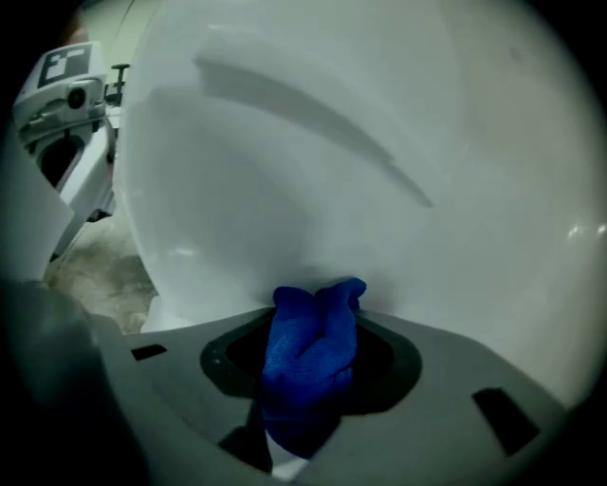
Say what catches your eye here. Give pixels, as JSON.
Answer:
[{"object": "curved white inner wall", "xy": [332, 172]}, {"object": "bunched blue cloth", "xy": [308, 356]}]

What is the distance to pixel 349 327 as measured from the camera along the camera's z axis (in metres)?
0.070
